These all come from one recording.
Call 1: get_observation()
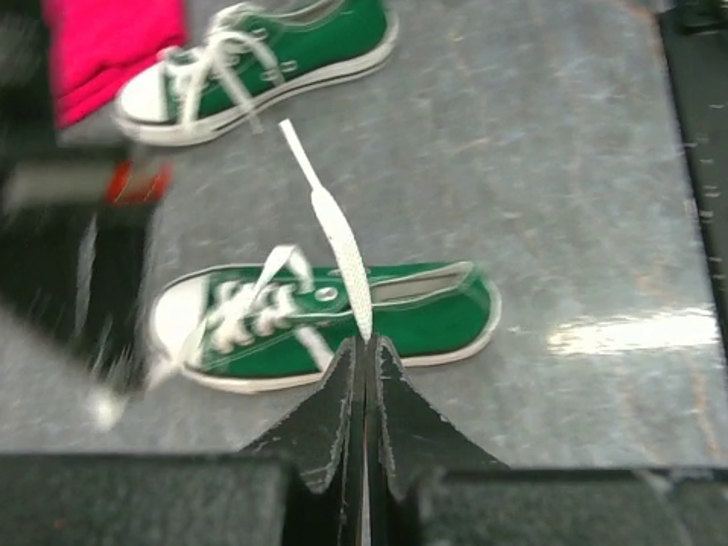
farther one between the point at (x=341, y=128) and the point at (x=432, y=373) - The point at (x=341, y=128)
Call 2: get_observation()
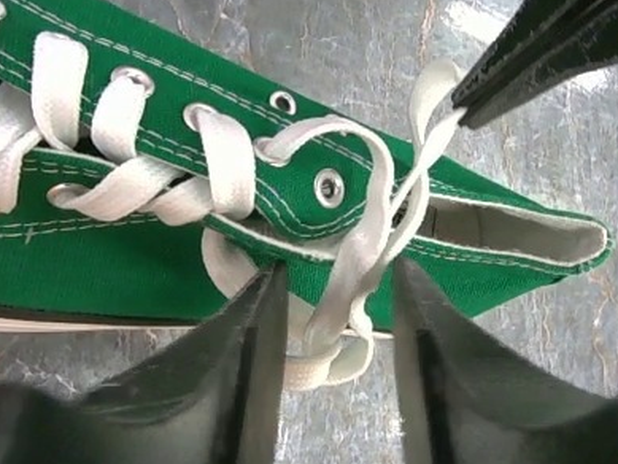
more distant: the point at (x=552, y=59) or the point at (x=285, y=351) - The point at (x=285, y=351)
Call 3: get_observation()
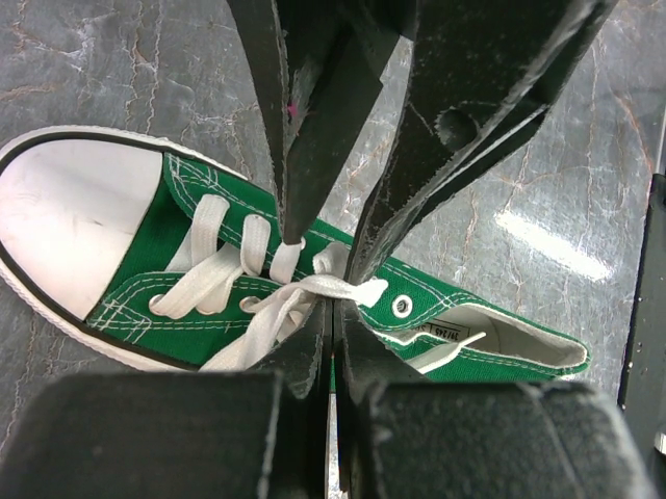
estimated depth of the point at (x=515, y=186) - 11 inches
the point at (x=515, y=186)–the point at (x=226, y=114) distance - 8 inches
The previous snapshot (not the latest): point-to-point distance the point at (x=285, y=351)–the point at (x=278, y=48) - 4 inches
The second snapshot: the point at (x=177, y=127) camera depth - 5 inches
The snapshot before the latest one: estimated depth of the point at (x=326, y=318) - 6 inches
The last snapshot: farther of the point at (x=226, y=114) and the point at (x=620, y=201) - The point at (x=620, y=201)
